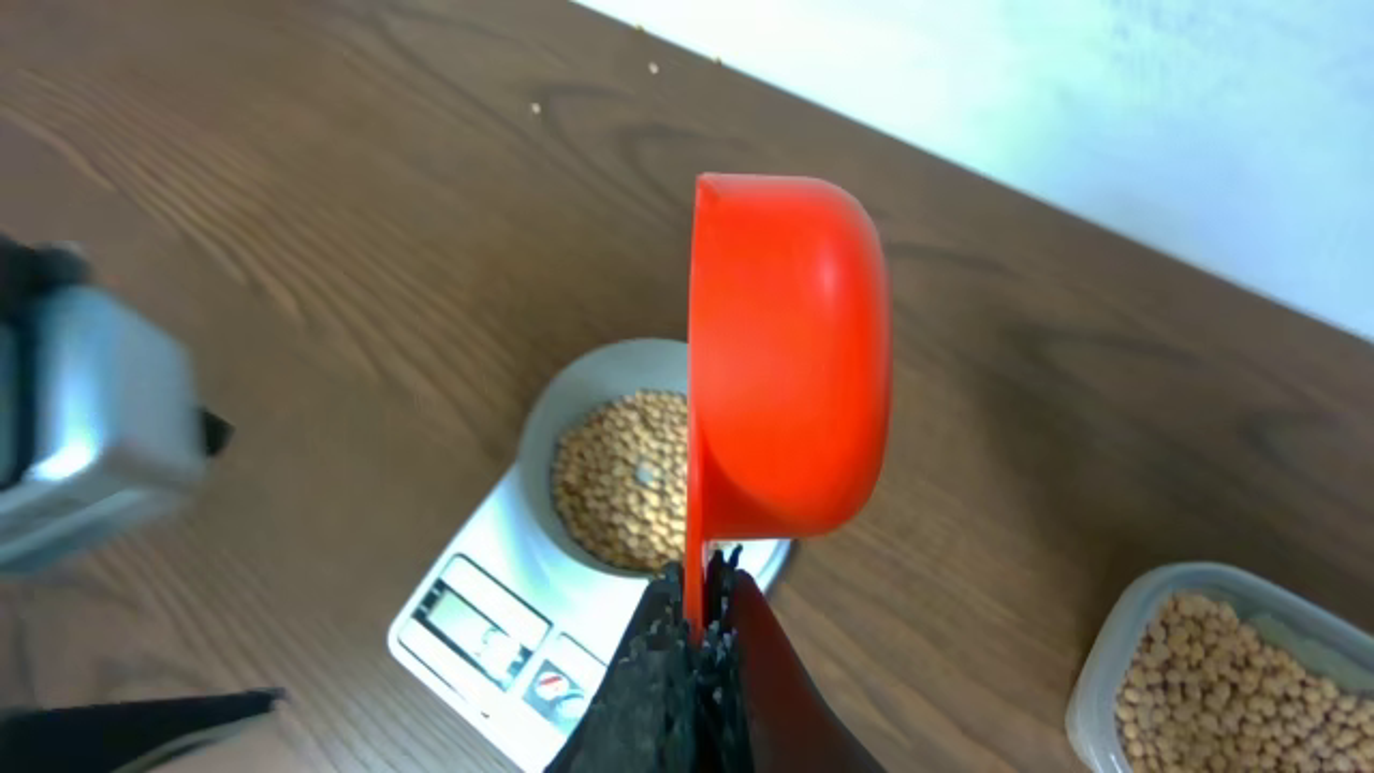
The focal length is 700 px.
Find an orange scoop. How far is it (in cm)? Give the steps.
Location: (788, 329)
Endpoints: (690, 404), (888, 407)
Span in pixels = √((888 − 690)² + (407 − 404)²) = 198 px
True span ≈ 2.7 cm
Depth = focal length × true span / span in pixels = 700 × 2.7 / 198 = 9.5 cm
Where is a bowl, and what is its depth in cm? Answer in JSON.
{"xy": [1327, 645], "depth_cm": 29.2}
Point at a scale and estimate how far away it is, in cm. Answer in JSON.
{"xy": [507, 630], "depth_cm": 35.9}
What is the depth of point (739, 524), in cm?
9.8
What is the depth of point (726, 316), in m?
0.094
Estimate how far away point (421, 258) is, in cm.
48.6
